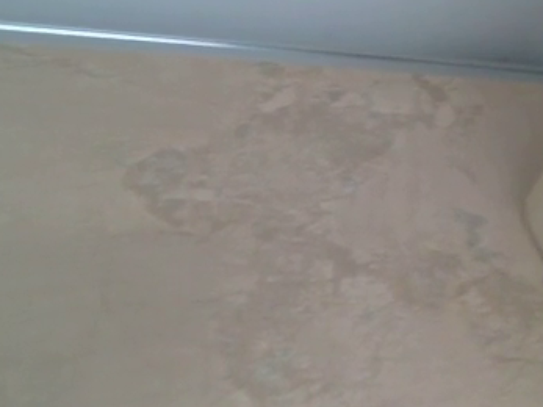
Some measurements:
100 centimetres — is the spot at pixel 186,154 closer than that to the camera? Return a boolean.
true

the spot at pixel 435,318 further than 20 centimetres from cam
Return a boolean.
true

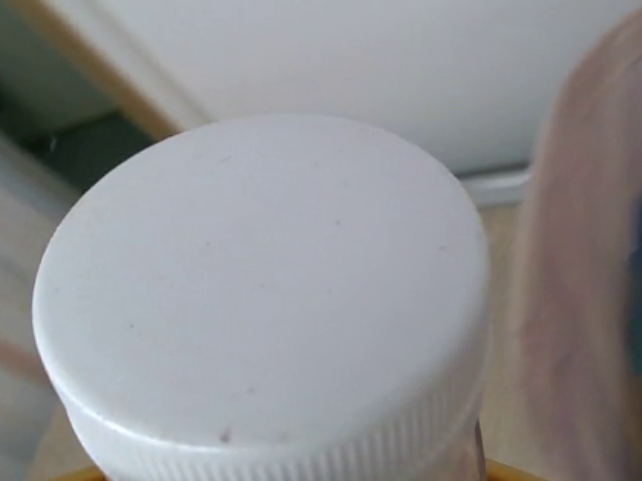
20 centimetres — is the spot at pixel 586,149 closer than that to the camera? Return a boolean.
false

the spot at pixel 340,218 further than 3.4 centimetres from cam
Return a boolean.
true

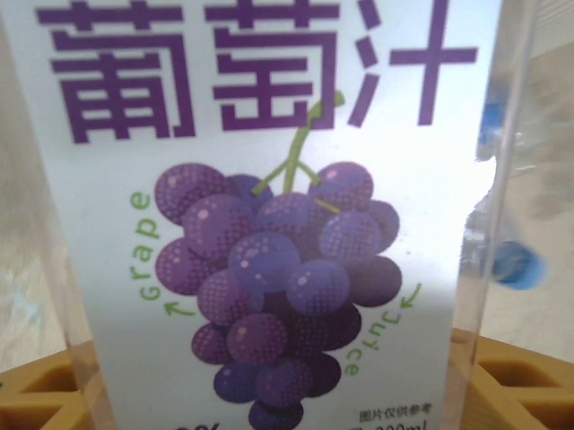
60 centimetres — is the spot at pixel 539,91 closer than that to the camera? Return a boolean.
true

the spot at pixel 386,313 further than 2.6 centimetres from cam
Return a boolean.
true

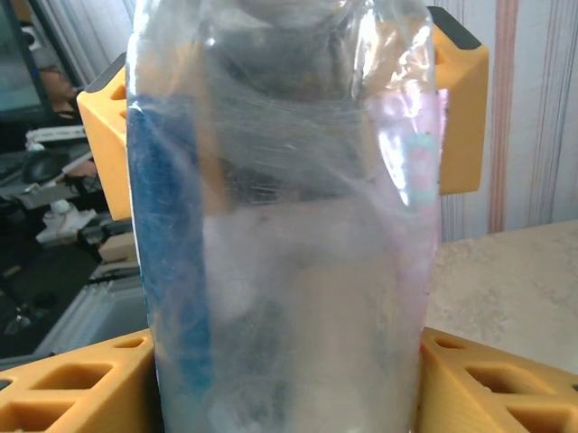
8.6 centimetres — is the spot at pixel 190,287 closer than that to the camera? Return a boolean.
true

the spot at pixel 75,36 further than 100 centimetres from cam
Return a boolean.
false

